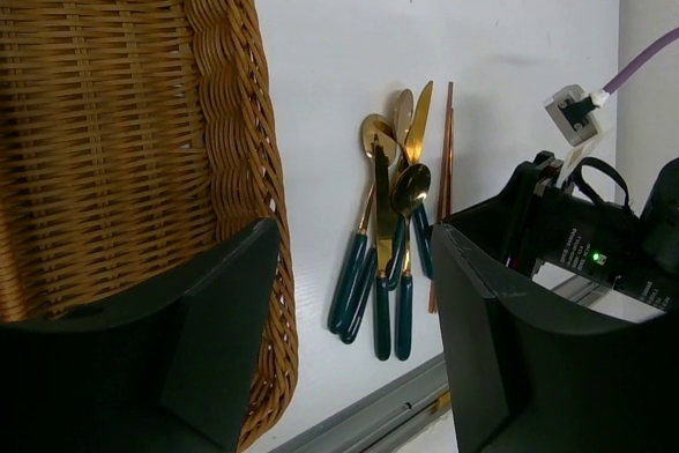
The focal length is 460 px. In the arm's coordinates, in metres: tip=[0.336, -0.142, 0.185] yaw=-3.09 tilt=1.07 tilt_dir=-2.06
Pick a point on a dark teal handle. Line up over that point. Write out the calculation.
Dark teal handle: at (350, 274)
Where the gripper would land: (174, 200)
Gap right in the picture ~ 0.137 m
Gap up in the picture ~ -0.066 m
Picture right, in the arm's axes = (cos(yaw), sin(yaw)) = (cos(-3.09), sin(-3.09)) = (-0.999, -0.052)
Picture up, in the arm's axes = (-sin(yaw), cos(yaw)) = (0.052, -0.999)
Move = gap right * picture right + gap up * picture up = 0.137 * (-0.999, -0.052) + (-0.066) * (0.052, -0.999) = (-0.140, 0.059) m
Target = tip + move = (0.336, -0.142) + (-0.140, 0.059) = (0.196, -0.083) m
Length of the move = sqrt((-0.140)**2 + 0.059**2) = 0.152 m
Lined up before the move (within 0.02 m)? 0.152 >= 0.02, so no
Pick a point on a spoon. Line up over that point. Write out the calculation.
Spoon: at (413, 182)
Where the gripper would land: (174, 200)
Gap right in the picture ~ 0.188 m
Gap up in the picture ~ 0.007 m
Picture right, in the arm's axes = (cos(yaw), sin(yaw)) = (cos(-3.09), sin(-3.09)) = (-0.999, -0.052)
Picture up, in the arm's axes = (-sin(yaw), cos(yaw)) = (0.052, -0.999)
Move = gap right * picture right + gap up * picture up = 0.188 * (-0.999, -0.052) + 0.007 * (0.052, -0.999) = (-0.187, -0.017) m
Target = tip + move = (0.336, -0.142) + (-0.187, -0.017) = (0.149, -0.159) m
Length of the move = sqrt((-0.187)**2 + (-0.017)**2) = 0.188 m
Lined up before the move (within 0.02 m)? 0.188 >= 0.02, so no
